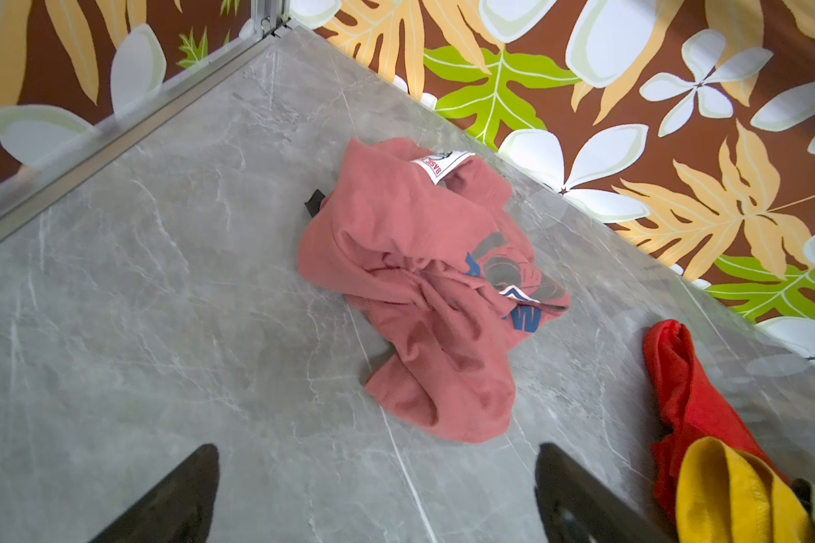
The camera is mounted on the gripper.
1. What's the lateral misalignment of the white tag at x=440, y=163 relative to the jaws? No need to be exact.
Right: 5 centimetres.
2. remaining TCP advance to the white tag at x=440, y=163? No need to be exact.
18 centimetres.
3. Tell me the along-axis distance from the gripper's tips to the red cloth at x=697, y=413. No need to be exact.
14 centimetres.
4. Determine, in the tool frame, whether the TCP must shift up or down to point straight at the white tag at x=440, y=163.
Up.
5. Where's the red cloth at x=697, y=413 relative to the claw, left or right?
Right.
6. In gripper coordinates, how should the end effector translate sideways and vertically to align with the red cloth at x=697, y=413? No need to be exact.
Right: 29 centimetres, down: 14 centimetres.
